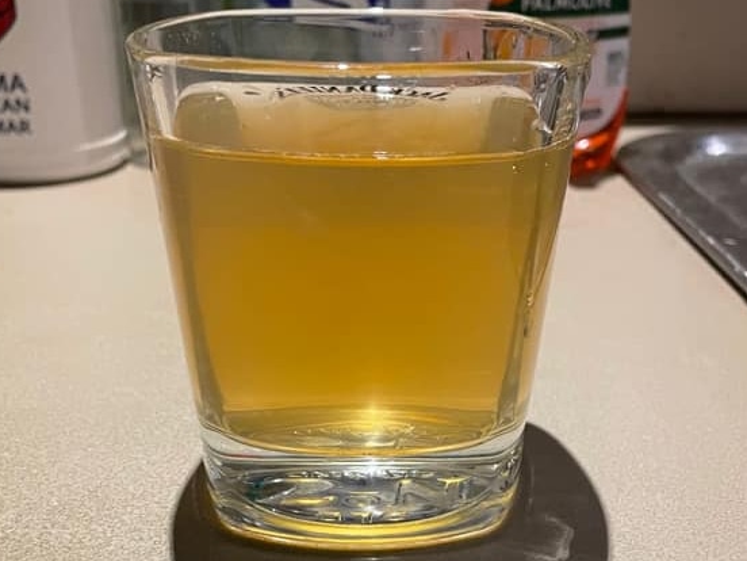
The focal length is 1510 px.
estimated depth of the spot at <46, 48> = 0.458 meters.
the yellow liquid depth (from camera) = 0.266 meters.
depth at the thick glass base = 0.274 meters.
